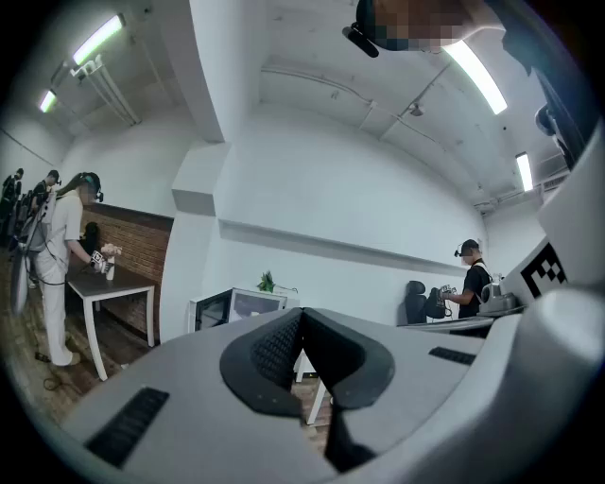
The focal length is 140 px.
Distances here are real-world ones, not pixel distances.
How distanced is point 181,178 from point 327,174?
1312 mm

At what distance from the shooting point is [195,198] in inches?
37.01

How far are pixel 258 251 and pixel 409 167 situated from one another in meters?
2.285

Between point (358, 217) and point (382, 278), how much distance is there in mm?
731

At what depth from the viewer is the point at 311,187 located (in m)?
1.274

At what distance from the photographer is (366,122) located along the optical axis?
60.57 inches

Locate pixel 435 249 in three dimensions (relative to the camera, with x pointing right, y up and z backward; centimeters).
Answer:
(168.3, -12.0, -142.9)

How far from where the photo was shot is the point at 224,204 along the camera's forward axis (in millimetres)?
1108

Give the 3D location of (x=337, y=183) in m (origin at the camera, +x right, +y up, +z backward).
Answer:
(0.336, 0.551, -1.333)

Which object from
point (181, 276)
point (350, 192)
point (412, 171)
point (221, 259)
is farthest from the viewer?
point (412, 171)

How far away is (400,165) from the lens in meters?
1.602

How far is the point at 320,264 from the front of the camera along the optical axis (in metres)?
1.337

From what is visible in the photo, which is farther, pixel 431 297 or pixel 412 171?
pixel 412 171

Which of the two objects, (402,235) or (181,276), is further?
(402,235)

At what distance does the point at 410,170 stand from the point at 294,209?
71.38 inches

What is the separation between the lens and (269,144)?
4.269ft

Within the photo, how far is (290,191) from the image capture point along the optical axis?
4.039 ft

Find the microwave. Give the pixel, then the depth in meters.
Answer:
(235, 307), 0.808 meters
